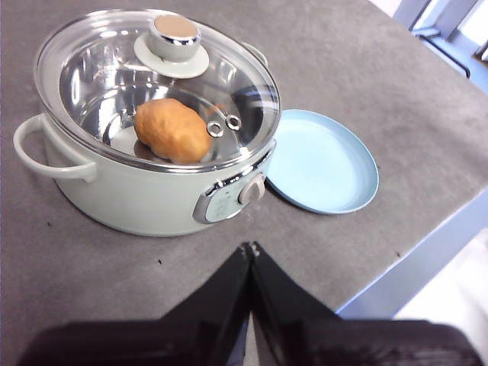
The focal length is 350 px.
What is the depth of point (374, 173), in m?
0.537
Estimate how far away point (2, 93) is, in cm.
46.1
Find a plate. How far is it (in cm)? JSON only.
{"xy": [322, 171], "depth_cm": 53.0}
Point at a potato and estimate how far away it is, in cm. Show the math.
Position in the image: (168, 126)
Edge pixels: (143, 103), (201, 157)
Apparent span = √((201 − 143)² + (157 − 103)²) = 79 px
Actual span ≈ 9.0 cm
Depth = focal length × actual span ÷ apparent span = 350 × 9.0 ÷ 79 = 39.9 cm
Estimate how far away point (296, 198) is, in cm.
47.9
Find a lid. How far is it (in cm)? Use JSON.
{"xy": [94, 81], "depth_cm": 37.2}
